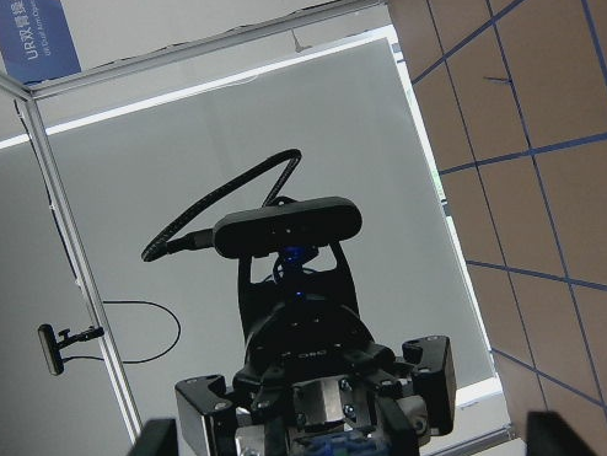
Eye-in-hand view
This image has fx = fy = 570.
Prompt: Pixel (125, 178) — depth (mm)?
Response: Around 2379 millimetres.

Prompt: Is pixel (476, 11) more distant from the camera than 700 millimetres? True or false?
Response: True.

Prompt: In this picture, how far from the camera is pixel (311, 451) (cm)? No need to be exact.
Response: Around 20 centimetres.

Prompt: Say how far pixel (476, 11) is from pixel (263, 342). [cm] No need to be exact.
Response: Around 92 centimetres.

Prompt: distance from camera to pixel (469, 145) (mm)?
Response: Around 1240 millimetres.

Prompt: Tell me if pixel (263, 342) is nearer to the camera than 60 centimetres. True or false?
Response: True.

